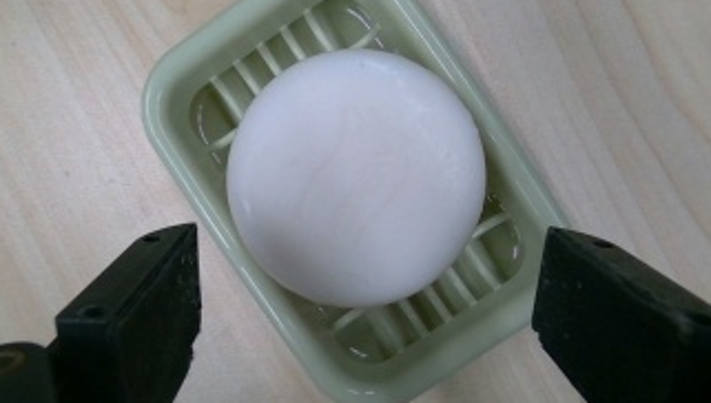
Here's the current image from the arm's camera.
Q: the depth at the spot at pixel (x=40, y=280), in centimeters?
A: 16.5cm
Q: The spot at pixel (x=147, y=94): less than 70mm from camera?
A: no
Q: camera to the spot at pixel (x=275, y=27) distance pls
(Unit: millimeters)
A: 139mm
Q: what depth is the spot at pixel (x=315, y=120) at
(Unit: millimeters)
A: 115mm
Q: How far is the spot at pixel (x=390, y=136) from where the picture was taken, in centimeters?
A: 11.5cm
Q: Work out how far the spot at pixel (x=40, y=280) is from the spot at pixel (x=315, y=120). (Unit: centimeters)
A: 12.5cm
